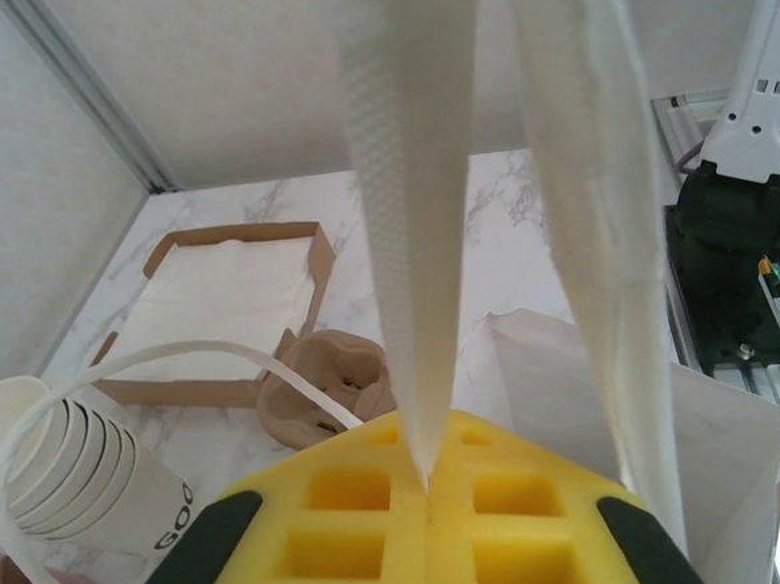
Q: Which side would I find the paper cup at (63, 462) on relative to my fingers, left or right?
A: Should be left.
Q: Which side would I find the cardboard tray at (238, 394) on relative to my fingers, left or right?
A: Should be left.
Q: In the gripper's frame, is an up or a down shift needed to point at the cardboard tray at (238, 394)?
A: To aim directly at the cardboard tray at (238, 394), the end effector must shift, in its own frame, down.
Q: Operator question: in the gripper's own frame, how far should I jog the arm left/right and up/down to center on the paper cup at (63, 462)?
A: The in-plane displacement from the gripper axis to the paper cup at (63, 462) amounts to 9 inches to the left and 7 inches down.
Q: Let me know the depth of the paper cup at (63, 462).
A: The camera is 13 inches from the paper cup at (63, 462).
